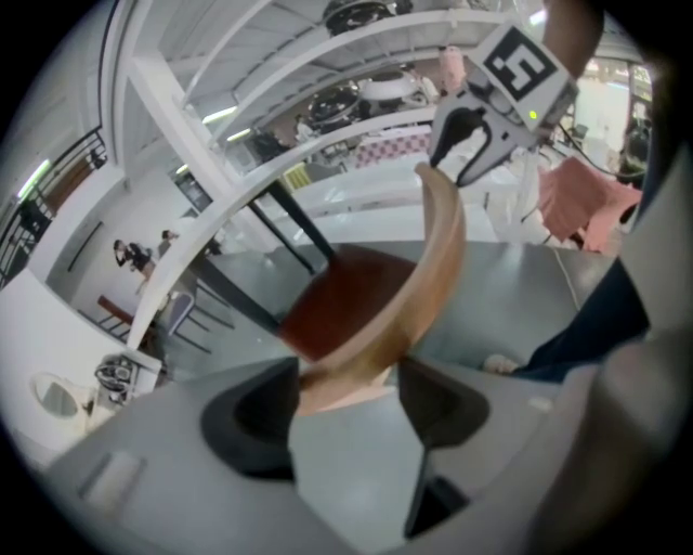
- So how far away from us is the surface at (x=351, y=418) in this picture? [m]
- 0.569 metres.
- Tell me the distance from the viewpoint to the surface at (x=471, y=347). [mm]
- 566 millimetres.
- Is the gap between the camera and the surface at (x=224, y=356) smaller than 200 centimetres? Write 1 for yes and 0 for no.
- 1
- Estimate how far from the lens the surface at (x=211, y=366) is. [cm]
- 98.3 centimetres.
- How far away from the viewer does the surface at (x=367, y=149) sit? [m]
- 1.483 metres.
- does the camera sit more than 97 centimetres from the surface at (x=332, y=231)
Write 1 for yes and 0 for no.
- 1
